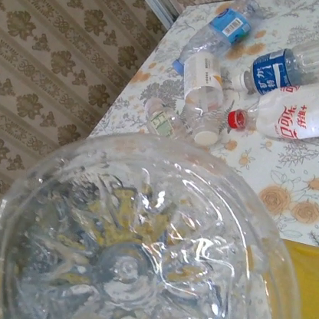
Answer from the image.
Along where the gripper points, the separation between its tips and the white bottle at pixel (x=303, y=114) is 0.286 m.
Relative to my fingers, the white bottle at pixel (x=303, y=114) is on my right.
